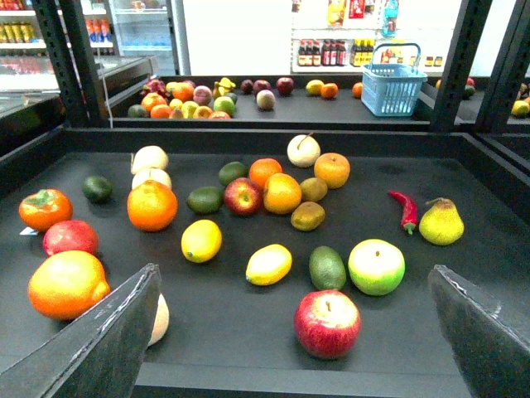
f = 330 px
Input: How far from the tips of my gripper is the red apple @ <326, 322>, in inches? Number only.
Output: 13
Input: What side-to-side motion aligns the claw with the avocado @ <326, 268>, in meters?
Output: right by 0.09
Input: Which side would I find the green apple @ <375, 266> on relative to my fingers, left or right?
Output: right
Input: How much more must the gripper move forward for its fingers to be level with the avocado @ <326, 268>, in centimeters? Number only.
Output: 33
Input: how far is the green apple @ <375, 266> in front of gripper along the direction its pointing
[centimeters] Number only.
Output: 31
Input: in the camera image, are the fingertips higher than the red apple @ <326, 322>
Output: yes
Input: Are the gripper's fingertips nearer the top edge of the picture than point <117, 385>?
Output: yes
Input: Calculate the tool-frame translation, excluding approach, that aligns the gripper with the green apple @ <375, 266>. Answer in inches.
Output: right by 6; down by 11
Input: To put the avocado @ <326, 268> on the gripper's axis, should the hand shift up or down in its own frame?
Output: down
